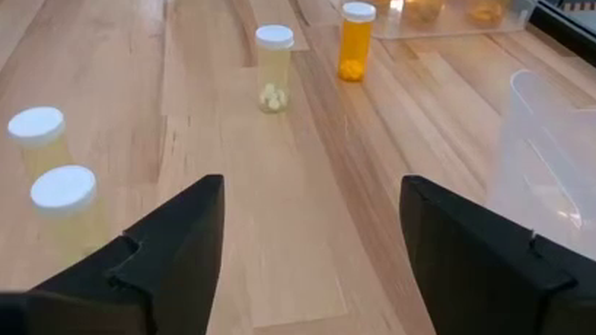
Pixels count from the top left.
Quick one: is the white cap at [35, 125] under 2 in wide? yes
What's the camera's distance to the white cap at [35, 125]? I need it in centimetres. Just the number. 24.4
